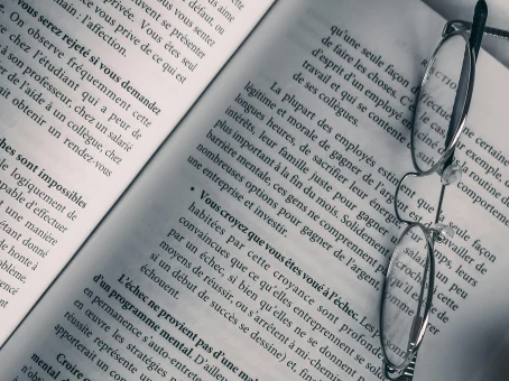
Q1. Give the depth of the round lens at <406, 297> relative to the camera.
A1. 38.3 centimeters.

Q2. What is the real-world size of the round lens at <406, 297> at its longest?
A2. 5.2 centimeters.

